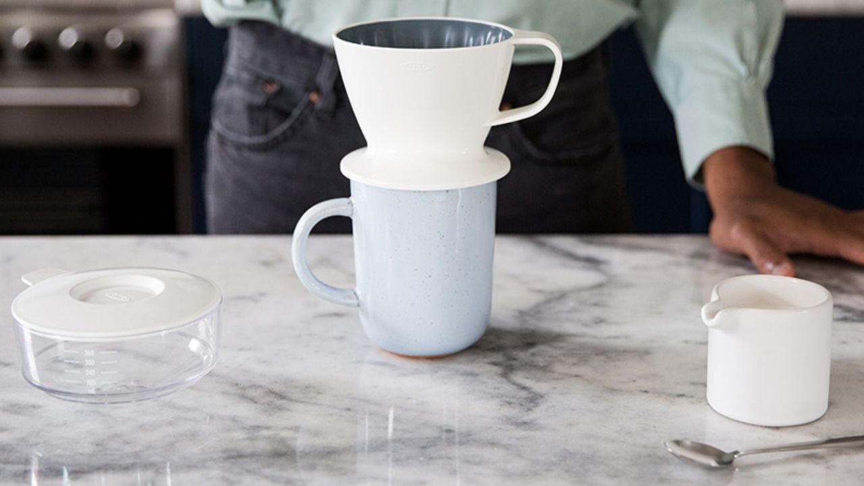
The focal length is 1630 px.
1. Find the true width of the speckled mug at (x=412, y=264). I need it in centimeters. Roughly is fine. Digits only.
12
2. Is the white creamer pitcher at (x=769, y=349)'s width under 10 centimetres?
yes
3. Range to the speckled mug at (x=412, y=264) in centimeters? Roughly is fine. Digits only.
94
